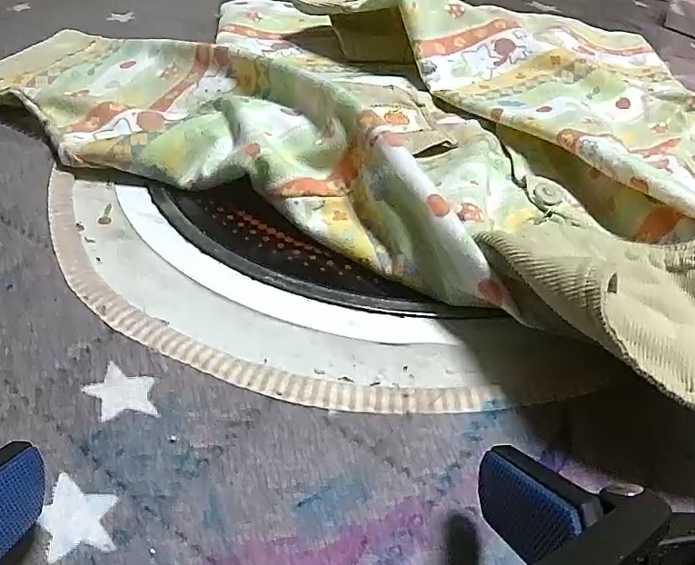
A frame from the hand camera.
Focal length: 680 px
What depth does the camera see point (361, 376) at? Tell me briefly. 20.4 cm.
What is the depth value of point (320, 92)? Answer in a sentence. Point (320, 92) sits about 27.9 cm away.
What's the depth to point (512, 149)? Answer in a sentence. The depth is 31.0 cm.
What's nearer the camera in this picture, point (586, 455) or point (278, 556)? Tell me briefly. Point (278, 556), by the look of it.
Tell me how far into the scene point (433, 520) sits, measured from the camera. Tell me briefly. Maybe 16.4 cm.
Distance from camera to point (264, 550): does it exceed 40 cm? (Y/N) N
